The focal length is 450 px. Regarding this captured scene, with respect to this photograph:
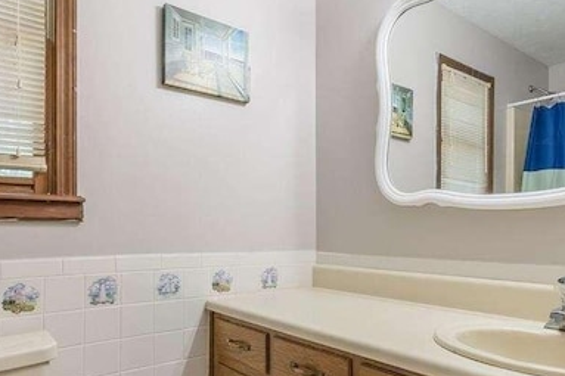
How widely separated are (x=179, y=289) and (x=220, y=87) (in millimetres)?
756

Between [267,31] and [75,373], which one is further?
[267,31]

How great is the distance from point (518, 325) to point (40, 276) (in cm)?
134

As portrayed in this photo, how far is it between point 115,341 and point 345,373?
0.79 meters

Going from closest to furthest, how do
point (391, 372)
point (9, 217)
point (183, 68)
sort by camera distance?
1. point (391, 372)
2. point (9, 217)
3. point (183, 68)

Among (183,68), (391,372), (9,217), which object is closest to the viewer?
(391,372)

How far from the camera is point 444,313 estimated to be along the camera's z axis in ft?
4.29

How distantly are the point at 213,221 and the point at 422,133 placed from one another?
2.70 ft

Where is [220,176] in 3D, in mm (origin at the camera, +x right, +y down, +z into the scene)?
(-230, -38, 1703)

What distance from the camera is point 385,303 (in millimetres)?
1492

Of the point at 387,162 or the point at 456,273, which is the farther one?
the point at 387,162

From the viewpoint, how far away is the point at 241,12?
5.98 feet

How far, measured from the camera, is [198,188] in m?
1.64

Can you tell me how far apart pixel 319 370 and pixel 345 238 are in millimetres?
785

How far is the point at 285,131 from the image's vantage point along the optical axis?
6.29 feet

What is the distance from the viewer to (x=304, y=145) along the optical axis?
78.1 inches

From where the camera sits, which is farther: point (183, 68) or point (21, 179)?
point (183, 68)

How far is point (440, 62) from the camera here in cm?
158

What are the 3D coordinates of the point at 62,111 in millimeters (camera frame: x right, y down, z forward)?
(-651, -221, 1386)

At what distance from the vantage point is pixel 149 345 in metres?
1.48

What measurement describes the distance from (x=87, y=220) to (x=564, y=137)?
4.63 feet

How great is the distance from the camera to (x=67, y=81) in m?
1.40

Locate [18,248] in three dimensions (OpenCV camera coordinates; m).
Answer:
(-0.75, 0.18, 1.28)
